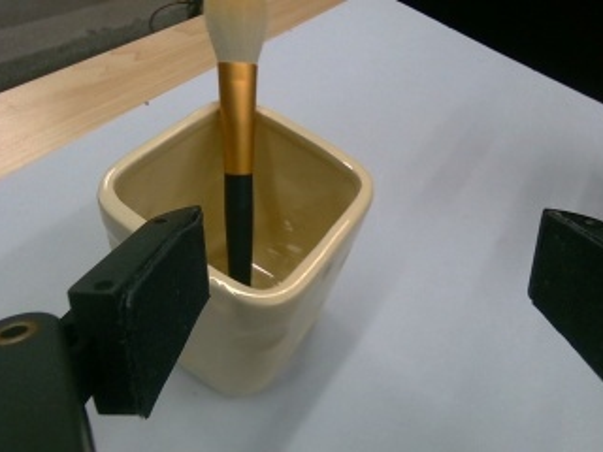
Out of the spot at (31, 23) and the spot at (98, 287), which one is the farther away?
Seen from the camera, of the spot at (31, 23) and the spot at (98, 287) the further one is the spot at (31, 23).
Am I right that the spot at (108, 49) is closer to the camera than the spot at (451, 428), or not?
no
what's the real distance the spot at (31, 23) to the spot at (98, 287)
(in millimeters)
Measured in 3D, the distance from the spot at (31, 23) to the spot at (98, 287) is 1910 millimeters.
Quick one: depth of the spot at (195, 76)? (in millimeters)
The range from the camera to the spot at (195, 76) is 408 millimeters.
